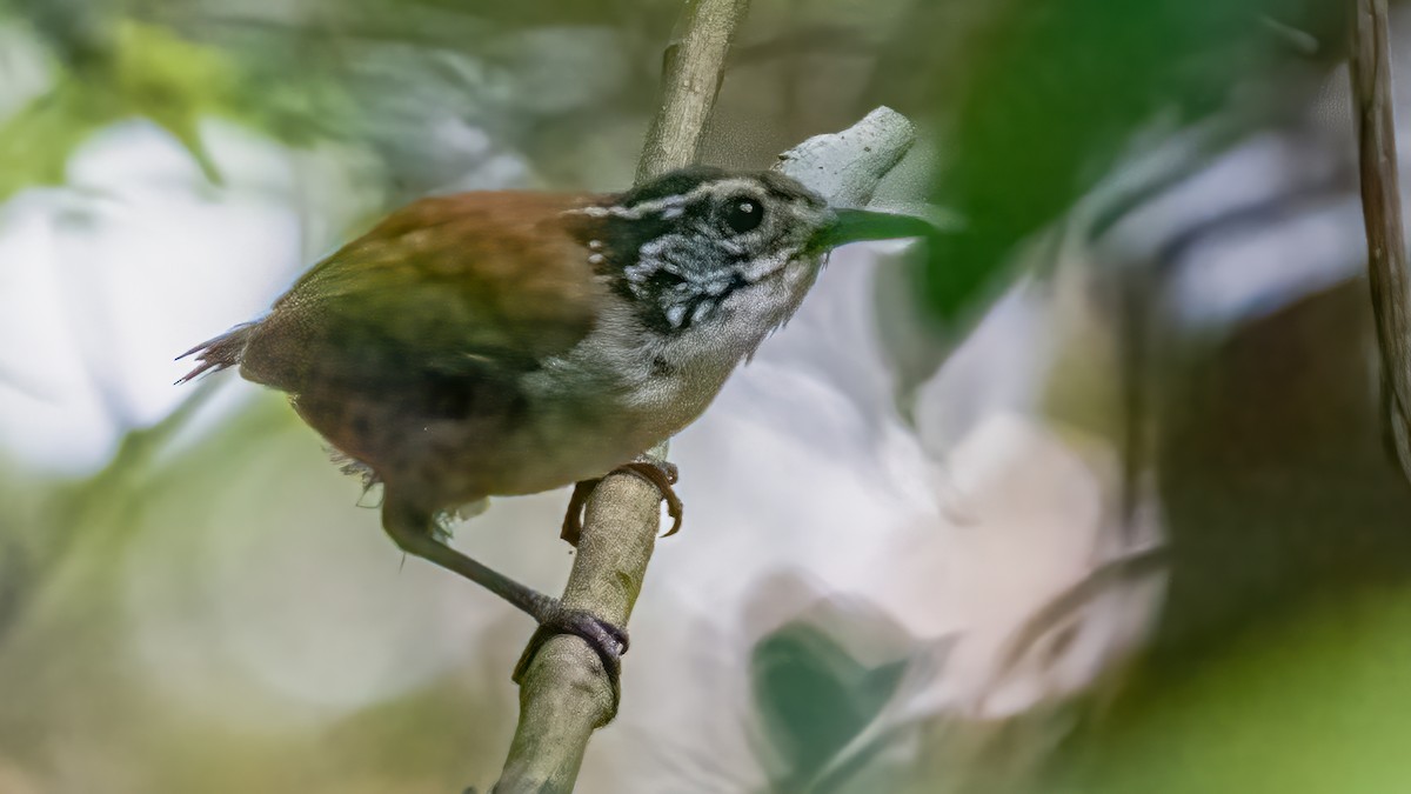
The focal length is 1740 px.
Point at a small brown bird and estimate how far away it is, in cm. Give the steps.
Position in the image: (537, 344)
Opposite edges: (188, 378), (910, 219)
Apparent size = √((910 − 188)² + (378 − 219)²) = 739 px
Physical size ≈ 10.3 cm
Distance from the camera = focal length × physical size / apparent size = 1740 × 10.3 / 739 = 24.3 cm
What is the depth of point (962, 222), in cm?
13.6
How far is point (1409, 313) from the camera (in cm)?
20.9
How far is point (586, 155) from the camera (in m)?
0.25
